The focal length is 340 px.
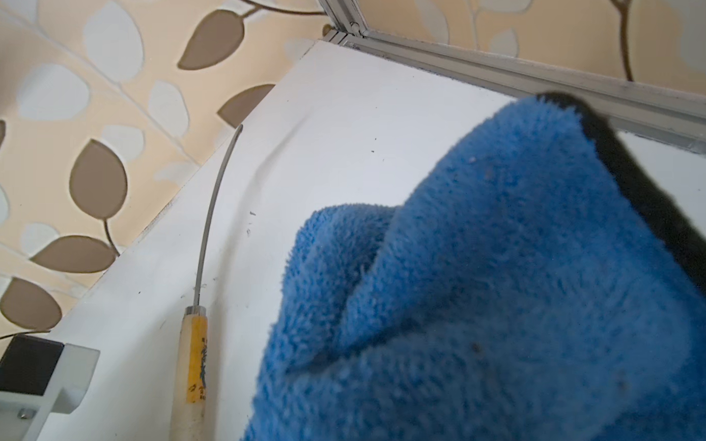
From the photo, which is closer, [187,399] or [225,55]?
[187,399]

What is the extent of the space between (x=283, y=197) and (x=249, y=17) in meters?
0.296

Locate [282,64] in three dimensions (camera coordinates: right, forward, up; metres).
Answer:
(-0.115, 0.553, 0.235)

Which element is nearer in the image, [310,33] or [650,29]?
[650,29]

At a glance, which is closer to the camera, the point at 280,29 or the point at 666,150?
the point at 666,150

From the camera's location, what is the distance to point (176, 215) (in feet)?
1.629

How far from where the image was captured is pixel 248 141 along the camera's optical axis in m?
0.493

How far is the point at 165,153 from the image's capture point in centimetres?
52.1

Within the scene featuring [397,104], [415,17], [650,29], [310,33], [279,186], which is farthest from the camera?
[310,33]

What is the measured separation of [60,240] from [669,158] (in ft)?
2.276

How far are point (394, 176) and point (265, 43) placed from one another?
0.360m

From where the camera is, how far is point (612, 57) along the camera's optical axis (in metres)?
0.274

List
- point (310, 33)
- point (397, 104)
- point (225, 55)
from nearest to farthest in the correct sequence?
point (397, 104)
point (225, 55)
point (310, 33)

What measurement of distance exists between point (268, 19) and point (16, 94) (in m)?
0.339

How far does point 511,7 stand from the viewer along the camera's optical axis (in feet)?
1.028

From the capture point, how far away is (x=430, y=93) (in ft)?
1.072

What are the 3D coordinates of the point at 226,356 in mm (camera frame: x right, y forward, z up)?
(-111, 293, -111)

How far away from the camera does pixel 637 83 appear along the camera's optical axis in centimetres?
27.1

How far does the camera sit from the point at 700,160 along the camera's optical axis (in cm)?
19.7

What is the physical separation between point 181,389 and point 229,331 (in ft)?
0.184

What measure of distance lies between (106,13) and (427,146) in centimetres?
43.5

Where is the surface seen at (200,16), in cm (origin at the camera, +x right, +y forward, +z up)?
(-21.4, 47.2, 26.6)

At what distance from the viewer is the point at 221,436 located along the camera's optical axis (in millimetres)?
252
